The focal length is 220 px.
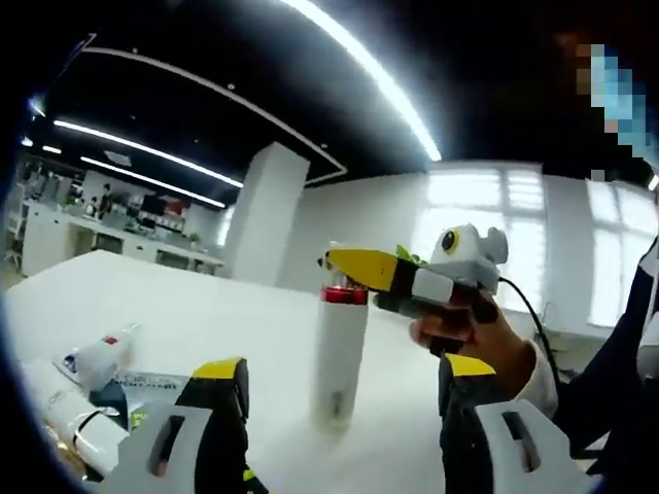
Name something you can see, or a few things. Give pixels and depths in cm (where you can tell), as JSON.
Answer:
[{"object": "white table", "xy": [154, 305], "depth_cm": 30.2}, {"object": "white bottle", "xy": [340, 355], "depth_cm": 16.8}, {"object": "green-and-black packet", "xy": [144, 391]}]

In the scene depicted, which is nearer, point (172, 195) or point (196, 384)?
point (196, 384)

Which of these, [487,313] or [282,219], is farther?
[282,219]

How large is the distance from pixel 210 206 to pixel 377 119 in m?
4.474

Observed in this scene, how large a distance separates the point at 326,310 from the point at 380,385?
0.186 m

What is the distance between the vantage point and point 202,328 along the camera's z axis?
303 millimetres

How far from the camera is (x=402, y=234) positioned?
2.835m

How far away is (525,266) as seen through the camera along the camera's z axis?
1730 mm

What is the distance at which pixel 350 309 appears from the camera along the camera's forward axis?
0.569ft

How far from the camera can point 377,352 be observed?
441mm

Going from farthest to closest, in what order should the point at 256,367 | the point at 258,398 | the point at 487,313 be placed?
the point at 256,367
the point at 258,398
the point at 487,313

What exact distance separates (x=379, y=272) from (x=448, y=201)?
9.245 ft

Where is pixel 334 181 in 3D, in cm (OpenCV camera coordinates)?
(-10.3, -148.7, 395.8)

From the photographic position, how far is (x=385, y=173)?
3233 millimetres

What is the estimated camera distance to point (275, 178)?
9.579ft

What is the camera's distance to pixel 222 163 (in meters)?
3.713

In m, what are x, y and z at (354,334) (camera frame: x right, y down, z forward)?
(0.013, 0.062, 0.173)

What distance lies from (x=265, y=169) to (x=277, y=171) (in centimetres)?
20.0
